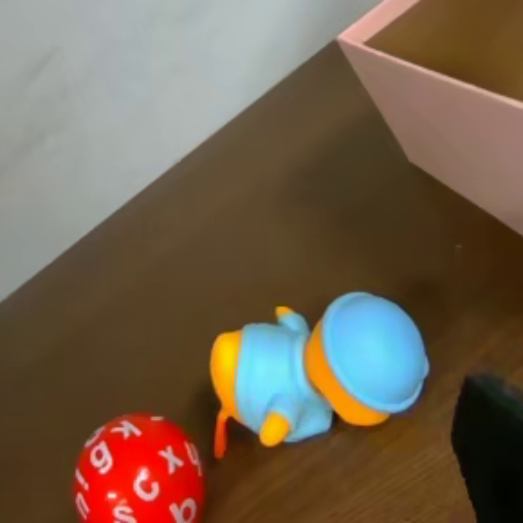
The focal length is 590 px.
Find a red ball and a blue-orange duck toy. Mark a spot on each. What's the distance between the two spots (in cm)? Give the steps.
Red ball: at (137, 486), depth ~ 26.1 cm
Blue-orange duck toy: at (294, 376), depth ~ 27.6 cm
Difference in the image plane ~ 8.6 cm
Depth difference = 27.6 - 26.1 = 1.5 cm
Distance = sqrt(difference in the image plane**2 + depth difference**2) = sqrt(8.6**2 + 1.5**2) = 8.7 cm
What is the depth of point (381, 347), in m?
0.250
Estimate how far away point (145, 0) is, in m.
0.568
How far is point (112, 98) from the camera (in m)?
0.601
